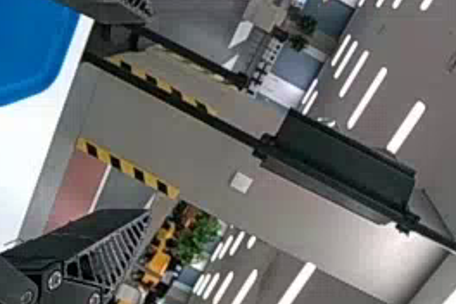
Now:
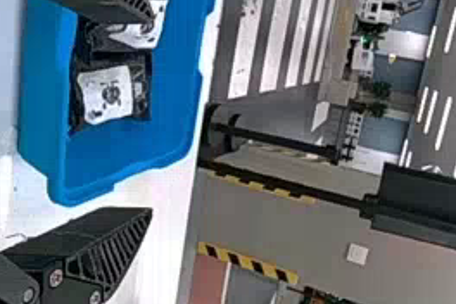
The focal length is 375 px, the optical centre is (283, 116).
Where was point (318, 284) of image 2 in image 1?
[197, 201]
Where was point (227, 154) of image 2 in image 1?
[128, 53]
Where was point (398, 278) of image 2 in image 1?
[272, 210]
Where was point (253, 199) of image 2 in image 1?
[146, 107]
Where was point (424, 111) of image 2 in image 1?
[340, 57]
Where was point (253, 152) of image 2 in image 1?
[158, 57]
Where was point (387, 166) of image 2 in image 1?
[291, 112]
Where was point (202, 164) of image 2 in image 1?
[92, 60]
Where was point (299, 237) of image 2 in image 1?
[189, 155]
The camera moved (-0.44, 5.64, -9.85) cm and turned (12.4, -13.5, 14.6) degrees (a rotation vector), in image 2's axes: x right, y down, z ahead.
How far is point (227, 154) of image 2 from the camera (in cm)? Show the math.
Match in image 1: (128, 53)
Lens distortion: small
With the camera's turn undone = (128, 53) rotated by (-12.4, 13.5, -14.6) degrees = (224, 163)
Shift in y = 163 - 154 = 9 px, too small to triangulate
Depth ~ 302.4 cm
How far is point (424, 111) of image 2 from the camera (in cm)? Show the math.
Match in image 1: (340, 57)
Lens distortion: small
With the camera's turn undone = (340, 57) rotated by (-12.4, 13.5, -14.6) degrees = (426, 112)
Shift in x = 426 - 424 = 2 px, too small to triangulate
Depth ~ 1094.0 cm
